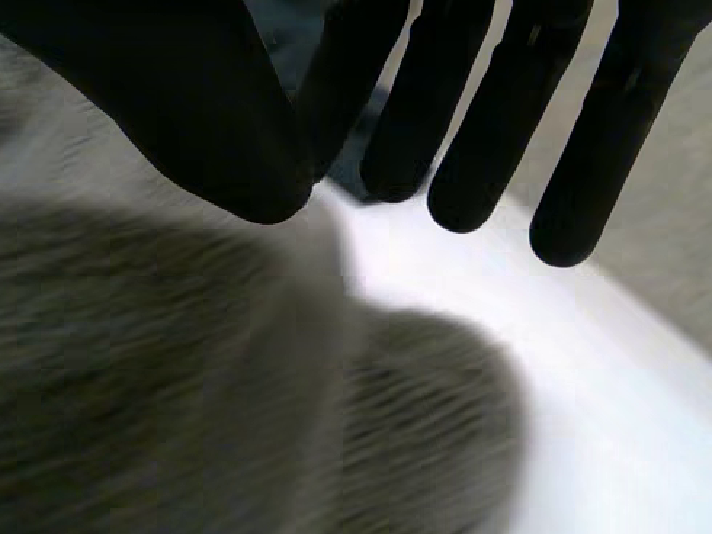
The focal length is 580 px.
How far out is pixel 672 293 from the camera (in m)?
0.487

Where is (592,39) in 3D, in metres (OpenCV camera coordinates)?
(0.242, -0.233, 0.565)

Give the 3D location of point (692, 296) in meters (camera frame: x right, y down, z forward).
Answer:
(0.288, 0.026, 0.475)

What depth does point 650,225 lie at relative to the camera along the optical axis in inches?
19.96

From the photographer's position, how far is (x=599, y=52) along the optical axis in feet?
1.833

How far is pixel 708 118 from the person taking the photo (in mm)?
479

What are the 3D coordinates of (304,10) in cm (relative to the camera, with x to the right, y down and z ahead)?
(-4.7, -23.4, 51.5)

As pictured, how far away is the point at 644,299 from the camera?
0.502 m

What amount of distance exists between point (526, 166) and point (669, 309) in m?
0.210

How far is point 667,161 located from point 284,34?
0.362m

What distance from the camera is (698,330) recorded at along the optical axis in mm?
469

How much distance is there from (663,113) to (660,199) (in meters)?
0.081

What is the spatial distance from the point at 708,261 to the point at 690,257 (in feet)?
0.047

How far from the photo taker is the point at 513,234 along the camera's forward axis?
482mm

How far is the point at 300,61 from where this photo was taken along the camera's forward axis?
0.509 meters

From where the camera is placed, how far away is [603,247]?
1.761ft
